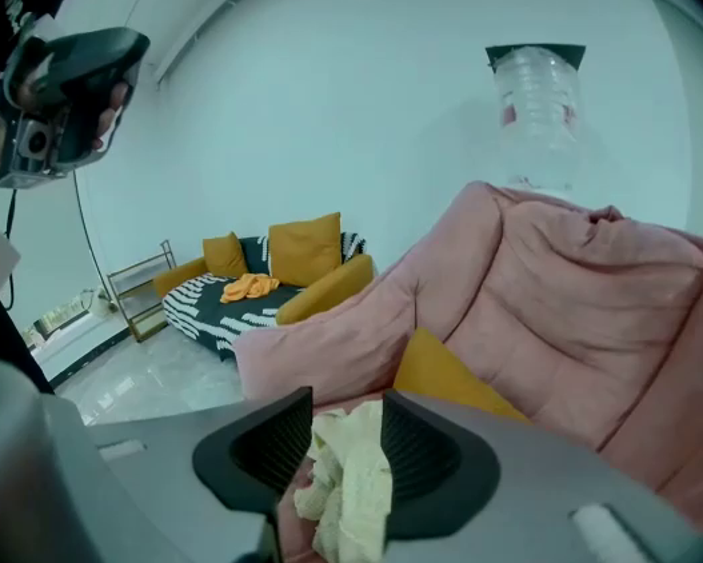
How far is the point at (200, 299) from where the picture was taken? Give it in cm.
112.0 centimetres

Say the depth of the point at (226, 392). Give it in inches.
35.0 inches

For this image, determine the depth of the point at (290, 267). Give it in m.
1.103 metres

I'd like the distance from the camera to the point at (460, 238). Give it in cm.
39.5 centimetres

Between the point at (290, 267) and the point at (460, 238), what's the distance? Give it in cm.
91.3 centimetres

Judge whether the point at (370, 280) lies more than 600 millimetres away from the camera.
yes

